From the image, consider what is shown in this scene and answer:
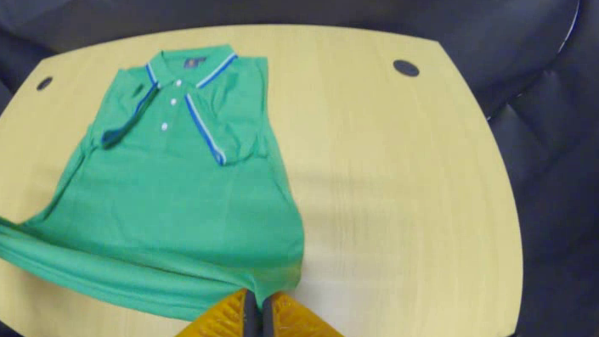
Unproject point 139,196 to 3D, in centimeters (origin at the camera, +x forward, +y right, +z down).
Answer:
(30.7, -20.5, 4.1)

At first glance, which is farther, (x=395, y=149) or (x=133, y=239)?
(x=395, y=149)

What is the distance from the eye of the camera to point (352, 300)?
0.872 feet

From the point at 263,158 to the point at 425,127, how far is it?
26.6 centimetres

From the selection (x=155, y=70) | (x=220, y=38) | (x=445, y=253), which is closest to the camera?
(x=445, y=253)

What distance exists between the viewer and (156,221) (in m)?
0.293

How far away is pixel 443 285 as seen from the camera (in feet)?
0.909

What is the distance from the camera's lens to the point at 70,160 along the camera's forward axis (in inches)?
12.30

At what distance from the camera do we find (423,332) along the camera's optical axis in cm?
24.5

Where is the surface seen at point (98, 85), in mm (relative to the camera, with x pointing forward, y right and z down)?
(418, -397, -199)

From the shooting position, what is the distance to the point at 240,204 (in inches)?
12.47

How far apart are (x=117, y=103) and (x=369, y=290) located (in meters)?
0.506

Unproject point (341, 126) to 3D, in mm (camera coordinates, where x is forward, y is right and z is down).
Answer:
(394, 63, -69)

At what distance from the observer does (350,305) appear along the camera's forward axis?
0.263m

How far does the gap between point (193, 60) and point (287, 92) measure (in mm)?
210

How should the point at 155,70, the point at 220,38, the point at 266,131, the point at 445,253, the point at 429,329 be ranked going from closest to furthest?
the point at 429,329, the point at 445,253, the point at 266,131, the point at 155,70, the point at 220,38

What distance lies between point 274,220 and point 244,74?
29.3cm

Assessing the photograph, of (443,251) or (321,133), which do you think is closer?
(443,251)

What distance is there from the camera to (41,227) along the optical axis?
25.4cm

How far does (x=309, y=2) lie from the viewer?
0.488m

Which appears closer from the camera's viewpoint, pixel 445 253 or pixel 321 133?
pixel 445 253

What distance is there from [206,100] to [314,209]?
255mm

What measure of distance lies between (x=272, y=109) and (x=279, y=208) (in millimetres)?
179
